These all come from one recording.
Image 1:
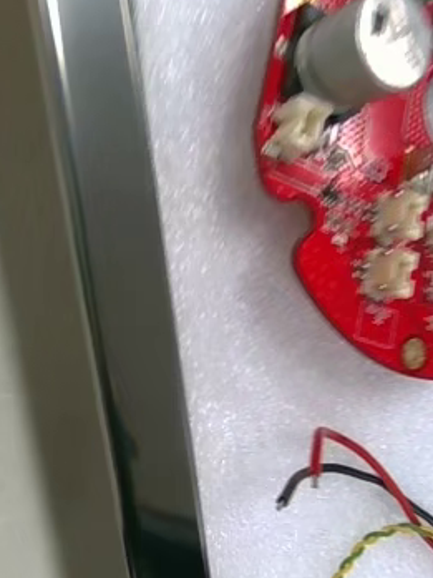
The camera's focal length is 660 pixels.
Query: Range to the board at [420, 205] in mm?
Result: 138 mm
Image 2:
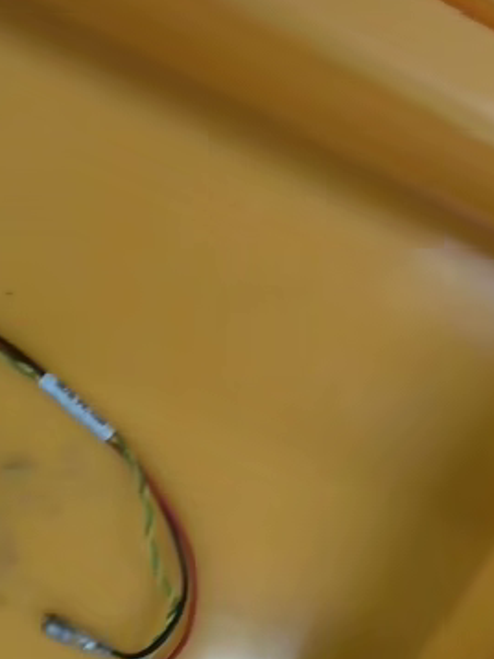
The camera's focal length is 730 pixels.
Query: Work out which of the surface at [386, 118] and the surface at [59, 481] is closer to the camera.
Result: The surface at [386, 118]
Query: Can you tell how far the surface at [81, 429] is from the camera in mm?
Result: 193 mm
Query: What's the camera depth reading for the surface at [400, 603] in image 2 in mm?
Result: 225 mm
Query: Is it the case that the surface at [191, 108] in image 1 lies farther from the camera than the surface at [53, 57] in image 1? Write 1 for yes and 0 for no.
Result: 1
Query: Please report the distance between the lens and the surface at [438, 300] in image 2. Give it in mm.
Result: 200 mm
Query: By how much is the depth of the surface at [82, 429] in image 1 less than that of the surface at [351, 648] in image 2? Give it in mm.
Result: 109 mm
